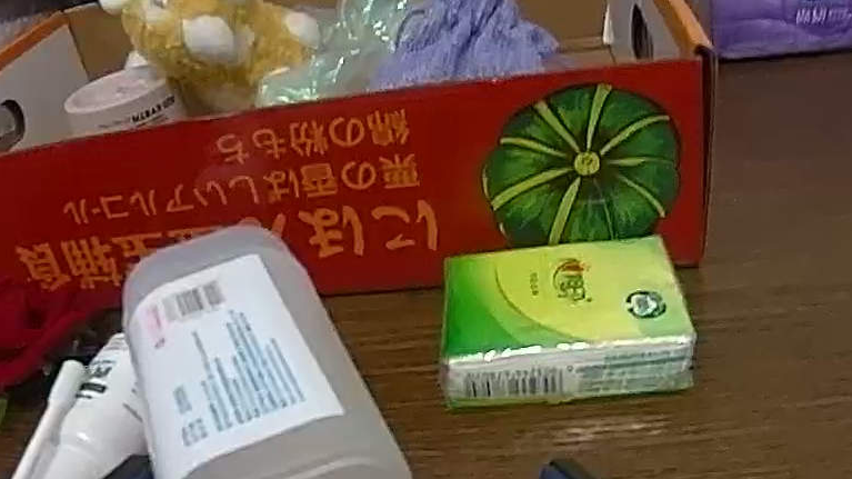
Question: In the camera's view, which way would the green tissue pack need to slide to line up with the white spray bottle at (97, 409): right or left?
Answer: Left.

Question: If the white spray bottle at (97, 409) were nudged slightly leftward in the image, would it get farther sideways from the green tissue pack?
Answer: Yes.

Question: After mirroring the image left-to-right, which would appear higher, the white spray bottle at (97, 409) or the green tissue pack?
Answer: The green tissue pack.

